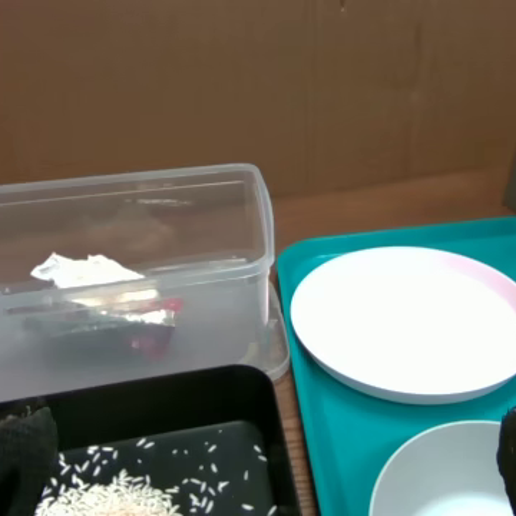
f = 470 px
Seen from the camera, the plate at [416, 323] lies at a depth of 37 centimeters.
The side offset from the fingertips to the plate at [416, 323] works out to 11 centimeters right.
